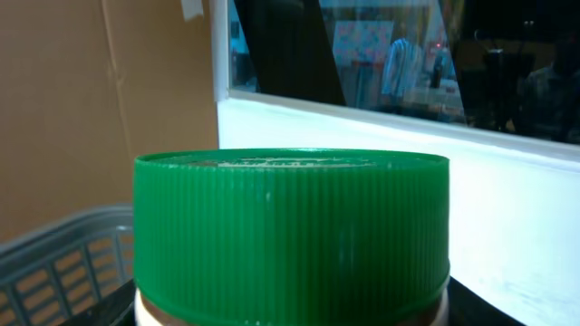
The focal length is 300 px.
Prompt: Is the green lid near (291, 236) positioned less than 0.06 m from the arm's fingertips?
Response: Yes

